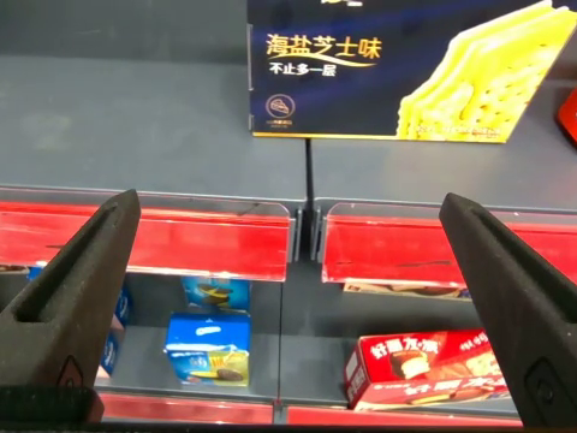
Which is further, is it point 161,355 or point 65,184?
point 161,355

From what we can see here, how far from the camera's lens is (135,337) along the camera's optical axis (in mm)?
556

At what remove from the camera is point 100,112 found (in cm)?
25.6

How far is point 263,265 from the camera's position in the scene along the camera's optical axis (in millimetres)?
224

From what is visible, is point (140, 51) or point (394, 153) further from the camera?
point (140, 51)

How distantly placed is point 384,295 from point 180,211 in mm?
483

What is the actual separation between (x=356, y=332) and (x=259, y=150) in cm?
43.2

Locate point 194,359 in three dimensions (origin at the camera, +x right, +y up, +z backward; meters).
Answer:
(-0.112, -0.168, -0.458)

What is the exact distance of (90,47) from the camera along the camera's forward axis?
305 mm

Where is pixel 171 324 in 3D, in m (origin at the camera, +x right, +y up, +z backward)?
(-0.137, -0.125, -0.451)

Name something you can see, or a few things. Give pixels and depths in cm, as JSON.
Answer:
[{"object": "dark-blue cracker box", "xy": [404, 66], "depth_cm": 21.5}, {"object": "red price rail", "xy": [183, 229], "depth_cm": 21.1}]

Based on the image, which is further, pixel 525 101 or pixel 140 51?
pixel 140 51

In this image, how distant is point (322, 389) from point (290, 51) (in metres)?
0.469

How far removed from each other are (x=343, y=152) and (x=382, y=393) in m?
0.355

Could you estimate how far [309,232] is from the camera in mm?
228

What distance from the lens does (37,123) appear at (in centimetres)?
24.8

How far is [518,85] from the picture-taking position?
8.81 inches

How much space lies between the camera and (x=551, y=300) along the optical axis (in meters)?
0.087
